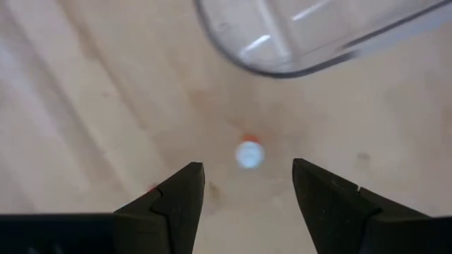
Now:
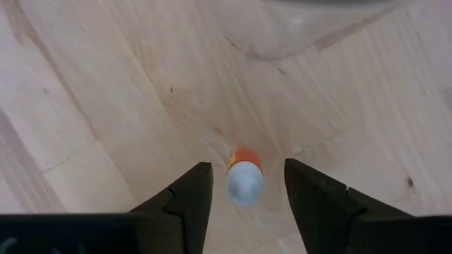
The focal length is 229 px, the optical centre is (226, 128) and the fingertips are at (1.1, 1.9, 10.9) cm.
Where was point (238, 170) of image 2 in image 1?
[245, 147]
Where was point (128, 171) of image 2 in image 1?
[165, 150]
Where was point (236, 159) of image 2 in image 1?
[243, 139]
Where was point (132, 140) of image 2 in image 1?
[168, 129]
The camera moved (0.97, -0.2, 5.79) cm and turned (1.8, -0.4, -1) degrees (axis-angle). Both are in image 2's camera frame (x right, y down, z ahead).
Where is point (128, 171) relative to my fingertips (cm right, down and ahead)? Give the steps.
Match in image 1: (165, 150)
Lens distortion: small
Without the rotation = (165, 150) rotated by (-1.8, 0.4, 1) degrees = (166, 156)
Parallax in x = 166 - 128 = 38 px
Pixels from centre = 166 - 226 = -60 px
Depth = (focal length · move right - pixels from centre · move ahead) / parallax = (229 · 0.97 - (-60) · 5.79) / 38 = (222.13 - (-347.4)) / 38 = 569.53 / 38 = 15.0 cm
Right of the camera = (x - centre x) · depth / focal length = (128 - 226) · 15.0 / 229 = -6.4 cm
Down from the camera = (y - centre y) · depth / focal length = (171 - 128) · 15.0 / 229 = 2.8 cm
From the fingertips = (right, down, depth) - fingertips = (-6.4, 2.8, 15.0) - (1.1, 1.9, 10.9) = (-7.5, 0.9, 4.1) cm
Is that point where the fingertips would close? no
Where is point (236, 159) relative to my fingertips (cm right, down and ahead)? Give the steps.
Match in image 1: (243, 139)
Lens distortion: small, but the parallax is too slight for a reliable depth
Depth by eye ≈ 12.0 cm
Right of the camera = (x - centre x) · depth / focal length = (236 - 226) · 12.0 / 229 = 0.5 cm
Down from the camera = (y - centre y) · depth / focal length = (159 - 128) · 12.0 / 229 = 1.6 cm
From the fingertips = (right, down, depth) - fingertips = (0.5, 1.6, 12.0) - (1.1, 1.9, 10.9) = (-0.6, -0.3, 1.1) cm
Is that point where the fingertips would close? maybe
